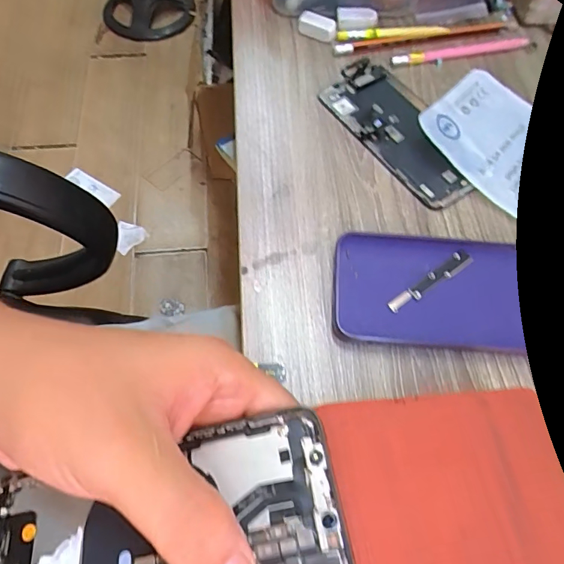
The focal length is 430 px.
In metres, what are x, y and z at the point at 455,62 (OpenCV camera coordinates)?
(0.146, -0.184, 0.361)

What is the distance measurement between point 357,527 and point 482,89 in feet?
1.073

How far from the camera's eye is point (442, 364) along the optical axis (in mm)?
251

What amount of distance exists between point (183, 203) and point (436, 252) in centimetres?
100.6

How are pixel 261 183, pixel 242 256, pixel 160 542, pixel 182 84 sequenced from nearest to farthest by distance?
1. pixel 160 542
2. pixel 242 256
3. pixel 261 183
4. pixel 182 84

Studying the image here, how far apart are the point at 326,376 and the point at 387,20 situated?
324 millimetres

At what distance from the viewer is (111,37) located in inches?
56.21

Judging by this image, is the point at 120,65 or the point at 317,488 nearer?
the point at 317,488

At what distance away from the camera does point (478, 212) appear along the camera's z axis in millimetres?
299

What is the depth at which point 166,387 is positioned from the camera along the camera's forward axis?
0.159 meters

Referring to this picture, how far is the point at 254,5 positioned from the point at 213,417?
1.205ft

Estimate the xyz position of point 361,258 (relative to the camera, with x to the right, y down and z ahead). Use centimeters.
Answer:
(5.0, -1.5, 27.2)

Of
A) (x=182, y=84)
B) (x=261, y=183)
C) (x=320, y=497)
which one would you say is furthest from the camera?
(x=182, y=84)

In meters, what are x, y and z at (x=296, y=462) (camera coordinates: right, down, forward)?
(0.006, 0.070, 0.166)

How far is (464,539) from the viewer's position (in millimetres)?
178

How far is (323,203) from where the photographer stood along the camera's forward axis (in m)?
0.296

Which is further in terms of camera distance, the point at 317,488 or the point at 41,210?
the point at 41,210

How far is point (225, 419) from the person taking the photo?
0.175 metres

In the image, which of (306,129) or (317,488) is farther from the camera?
(306,129)

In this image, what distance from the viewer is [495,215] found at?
298 mm

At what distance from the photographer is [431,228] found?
0.953ft

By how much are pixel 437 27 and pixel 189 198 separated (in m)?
0.901

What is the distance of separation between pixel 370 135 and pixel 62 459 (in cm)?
28.2
